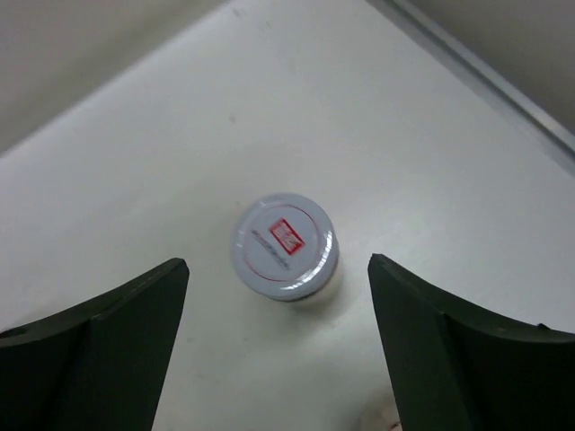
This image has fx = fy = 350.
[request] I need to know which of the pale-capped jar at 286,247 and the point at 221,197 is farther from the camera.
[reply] the point at 221,197
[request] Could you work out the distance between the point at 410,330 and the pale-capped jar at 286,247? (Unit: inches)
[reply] 4.3 inches
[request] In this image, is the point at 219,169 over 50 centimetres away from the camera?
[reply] no
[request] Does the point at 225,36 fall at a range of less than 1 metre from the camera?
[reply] yes
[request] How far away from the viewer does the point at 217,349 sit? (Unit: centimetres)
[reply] 28.3 centimetres
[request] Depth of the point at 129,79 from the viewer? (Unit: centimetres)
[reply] 40.1 centimetres
